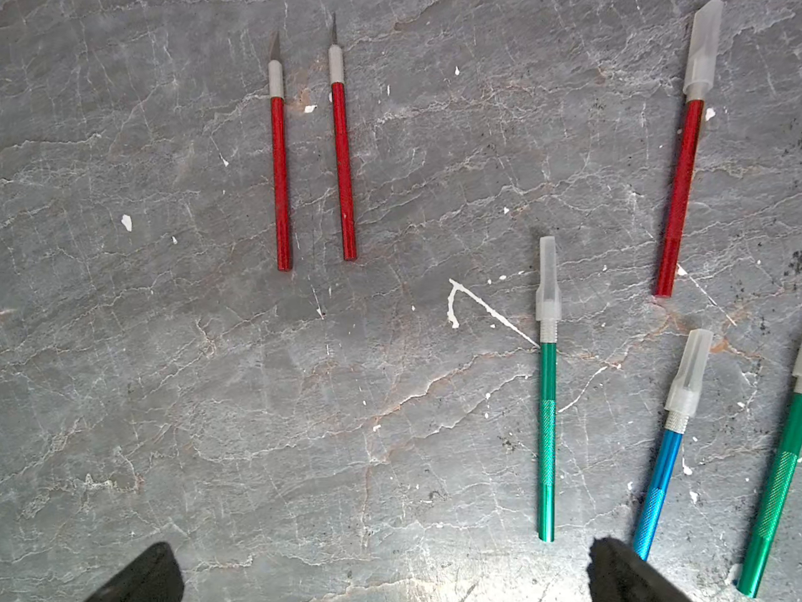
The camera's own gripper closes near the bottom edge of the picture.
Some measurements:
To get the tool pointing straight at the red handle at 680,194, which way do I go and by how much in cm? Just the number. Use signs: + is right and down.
[14.7, -5.2]

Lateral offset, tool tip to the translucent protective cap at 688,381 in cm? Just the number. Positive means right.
14.6

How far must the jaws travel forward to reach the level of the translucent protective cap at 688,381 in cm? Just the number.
11.0

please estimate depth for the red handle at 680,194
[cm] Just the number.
21.0

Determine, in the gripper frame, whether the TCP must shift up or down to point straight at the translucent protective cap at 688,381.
down

